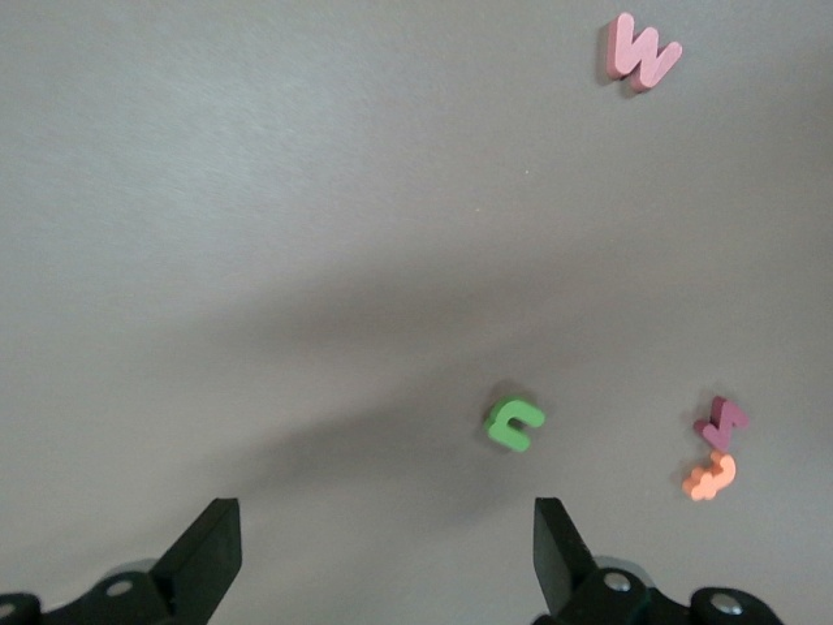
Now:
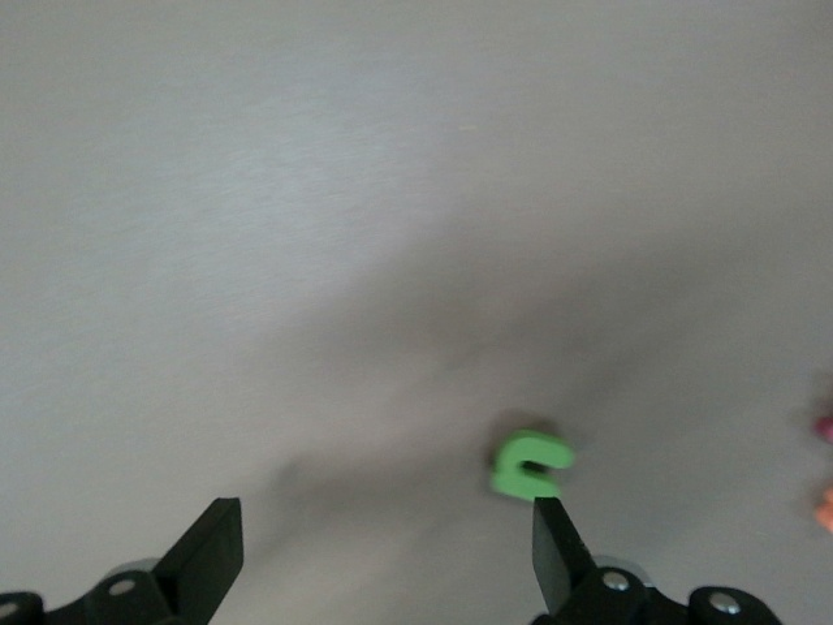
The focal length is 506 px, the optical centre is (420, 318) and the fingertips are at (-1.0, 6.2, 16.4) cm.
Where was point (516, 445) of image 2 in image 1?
[508, 406]
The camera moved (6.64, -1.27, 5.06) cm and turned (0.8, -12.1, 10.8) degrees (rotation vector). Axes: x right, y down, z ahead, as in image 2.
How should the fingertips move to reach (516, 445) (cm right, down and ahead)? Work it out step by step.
Match in image 1: (508, 406)
Lens distortion: small
Corrected for the turn = (508, 406) rotated by (-0.8, 12.1, -10.8) degrees = (641, 389)
Shift in x = 641 - 516 = 125 px
Pixels from centre = 641 - 420 = 221 px
Depth = (focal length × move right - pixels from centre × move ahead) / shift = (506 × 6.64 - 221 × 5.06) / 125 = (3359.84 - 1118.26) / 125 = 2241.58 / 125 = 17.9 cm
Right of the camera = (x - centre x) × depth / focal length = (516 - 420) × 17.9 / 506 = 3.4 cm
Down from the camera = (y - centre y) × depth / focal length = (445 - 318) × 17.9 / 506 = 4.5 cm
From the fingertips = (right, down, depth) - fingertips = (3.4, 4.5, 17.9) - (-1.0, 6.2, 16.4) = (4.4, -1.7, 1.5) cm
If I closed now, would that point be between the fingertips? no
